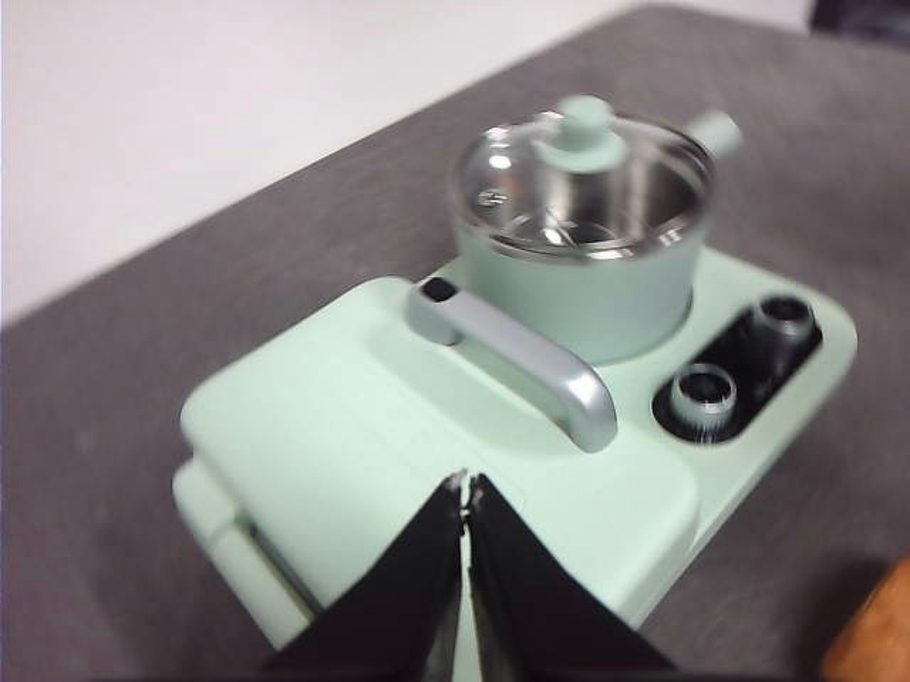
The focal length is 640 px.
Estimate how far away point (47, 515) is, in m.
0.434
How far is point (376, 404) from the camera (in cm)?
35.8
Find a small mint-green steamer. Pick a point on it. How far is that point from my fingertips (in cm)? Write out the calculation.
Where the fingertips would meet: at (470, 496), depth: about 12.3 cm
Small mint-green steamer: at (583, 272), depth: about 34.7 cm
Ahead = object depth - fingertip depth = 34.7 - 12.3 = 22.4 cm
Right of the fingertips: about 6.2 cm
Down from the fingertips: about -6.7 cm
Distance = sqrt(ahead^2 + right^2 + down^2) = sqrt(22.4^2 + 6.2^2 + (-6.7)^2) = 24.2 cm
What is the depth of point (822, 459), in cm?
39.9
